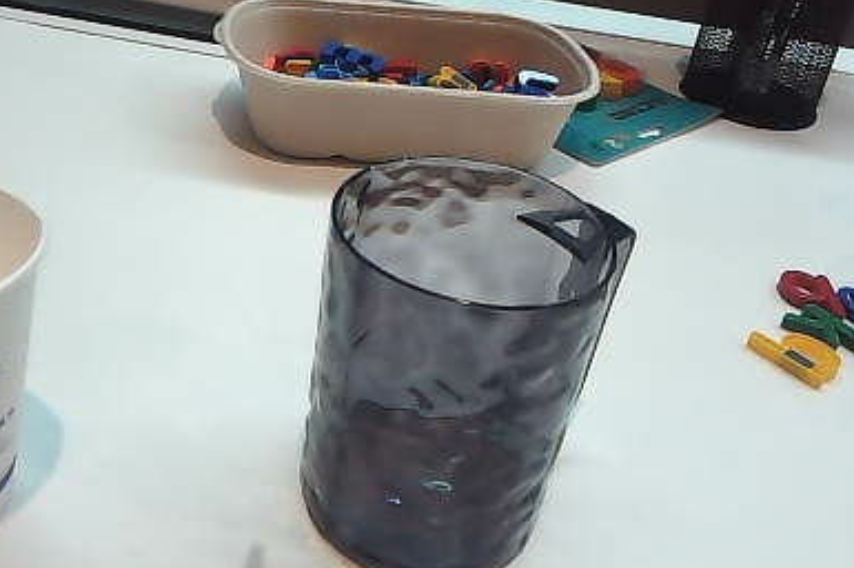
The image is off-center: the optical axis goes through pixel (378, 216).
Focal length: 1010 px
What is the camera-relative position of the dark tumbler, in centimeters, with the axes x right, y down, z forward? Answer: (1.9, 3.5, 24.0)
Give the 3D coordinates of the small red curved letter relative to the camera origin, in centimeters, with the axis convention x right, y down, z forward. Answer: (18.6, 3.2, 43.9)
